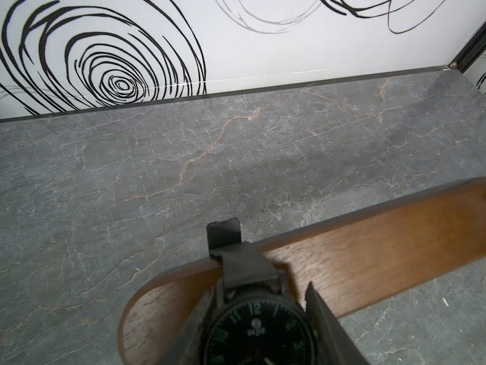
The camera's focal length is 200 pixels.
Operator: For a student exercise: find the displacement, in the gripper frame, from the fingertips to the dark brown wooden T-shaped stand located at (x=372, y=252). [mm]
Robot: 63 millimeters right, 4 millimeters up, 24 millimeters forward
